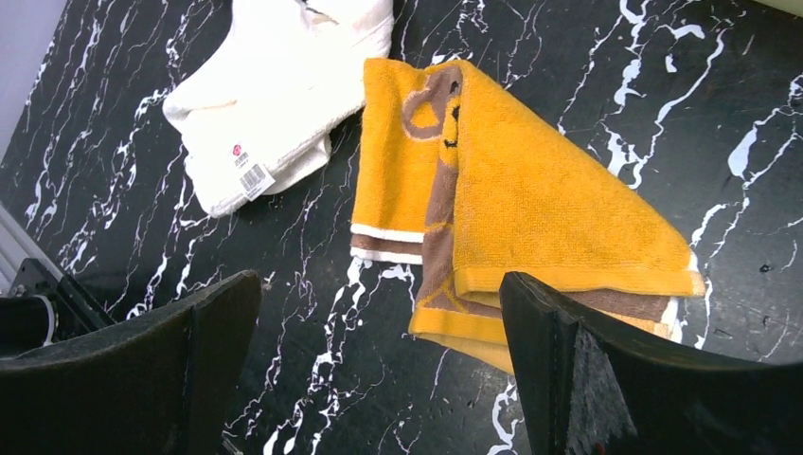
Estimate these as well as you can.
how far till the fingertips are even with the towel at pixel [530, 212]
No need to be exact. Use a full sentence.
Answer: The forward distance from the fingertips along the approach axis to the towel at pixel [530, 212] is 3 inches.
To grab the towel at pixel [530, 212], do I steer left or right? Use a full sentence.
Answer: The lateral correction needed for the towel at pixel [530, 212] is to the right.
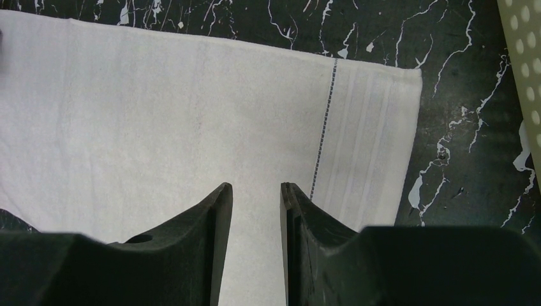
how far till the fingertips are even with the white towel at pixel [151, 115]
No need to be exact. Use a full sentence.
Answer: The forward distance from the fingertips along the approach axis to the white towel at pixel [151, 115] is 6 inches.
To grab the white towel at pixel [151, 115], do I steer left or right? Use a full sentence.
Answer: The lateral correction needed for the white towel at pixel [151, 115] is to the left.
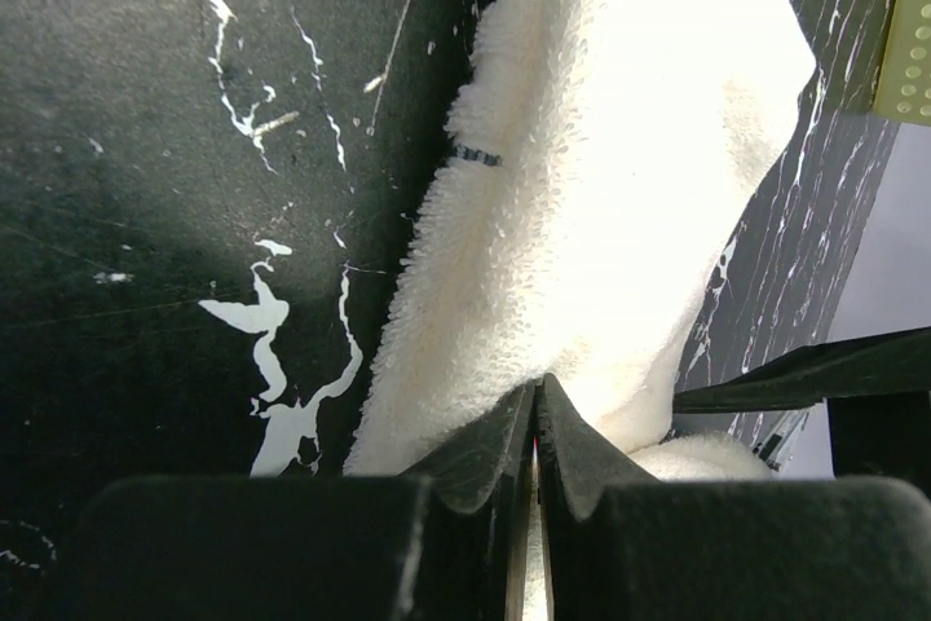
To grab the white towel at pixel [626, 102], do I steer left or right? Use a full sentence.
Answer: The lateral correction needed for the white towel at pixel [626, 102] is to the right.
